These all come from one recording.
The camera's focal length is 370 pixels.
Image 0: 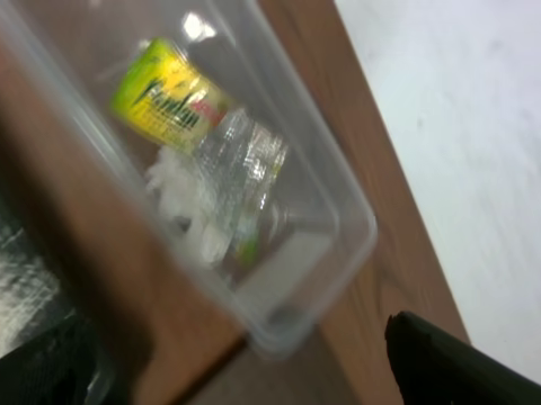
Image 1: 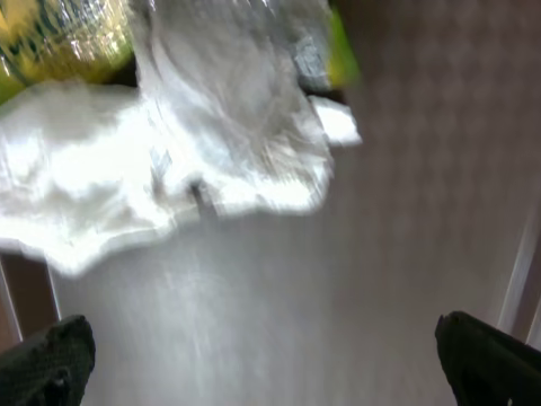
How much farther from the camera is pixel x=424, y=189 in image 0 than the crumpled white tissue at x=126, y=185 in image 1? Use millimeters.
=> 329 mm.
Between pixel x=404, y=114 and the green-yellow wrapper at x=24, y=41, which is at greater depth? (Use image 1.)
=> Pixel x=404, y=114.
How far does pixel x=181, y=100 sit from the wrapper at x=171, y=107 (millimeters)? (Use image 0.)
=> About 9 mm.
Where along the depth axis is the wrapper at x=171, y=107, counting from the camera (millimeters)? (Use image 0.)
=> About 243 mm.
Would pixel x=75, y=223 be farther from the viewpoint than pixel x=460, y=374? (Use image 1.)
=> Yes.
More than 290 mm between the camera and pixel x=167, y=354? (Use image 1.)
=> No.
